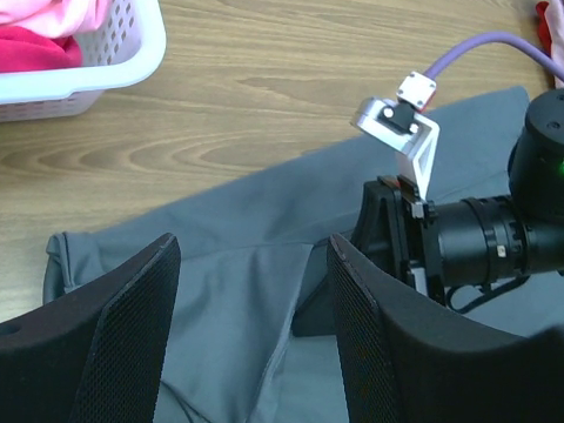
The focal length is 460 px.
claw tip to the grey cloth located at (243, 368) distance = 8 in
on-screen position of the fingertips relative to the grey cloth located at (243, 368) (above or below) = above
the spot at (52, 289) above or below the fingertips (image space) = below
